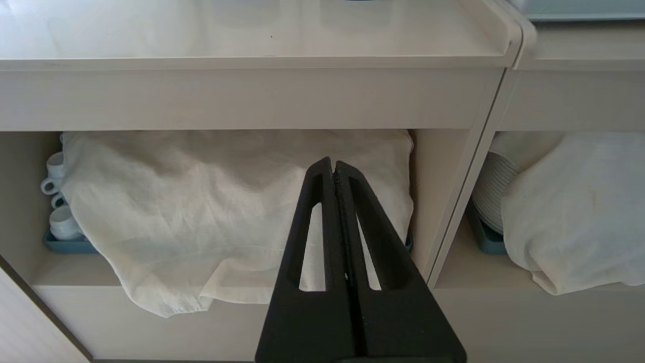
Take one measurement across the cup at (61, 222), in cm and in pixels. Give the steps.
True size: about 7.5 cm
Edges: (55, 209), (70, 240)
Size in pixels = sqrt((70 - 55)^2 + (240 - 209)^2) = 34 px
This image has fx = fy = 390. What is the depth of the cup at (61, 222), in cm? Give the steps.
Distance = focal length * true size / size in pixels = 390 * 7.5 / 34 = 86.0 cm
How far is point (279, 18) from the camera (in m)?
0.54
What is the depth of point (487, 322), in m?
0.88
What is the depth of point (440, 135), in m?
0.64
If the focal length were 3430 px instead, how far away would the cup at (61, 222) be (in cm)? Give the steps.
Distance = focal length * true size / size in pixels = 3430 * 7.5 / 34 = 756.6 cm
